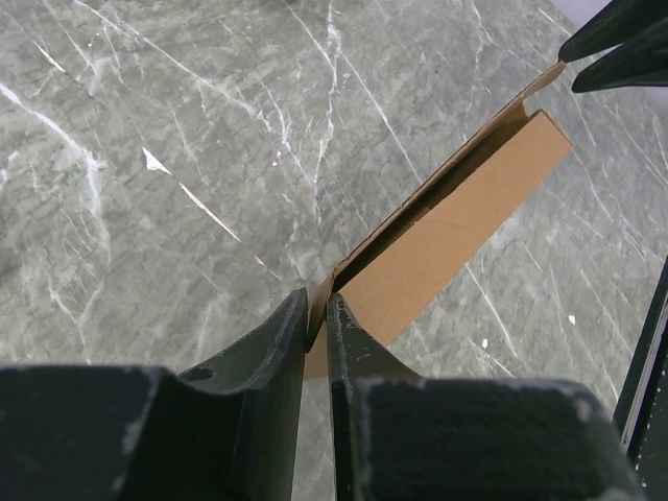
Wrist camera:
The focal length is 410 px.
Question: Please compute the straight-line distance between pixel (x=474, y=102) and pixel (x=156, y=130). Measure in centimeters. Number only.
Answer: 32.6

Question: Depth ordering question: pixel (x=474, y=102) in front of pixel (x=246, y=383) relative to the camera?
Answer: no

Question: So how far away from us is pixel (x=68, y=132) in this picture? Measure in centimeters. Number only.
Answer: 28.5

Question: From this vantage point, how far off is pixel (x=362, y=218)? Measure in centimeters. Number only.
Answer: 34.0

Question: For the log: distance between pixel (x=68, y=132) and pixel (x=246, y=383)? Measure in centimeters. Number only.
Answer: 29.5

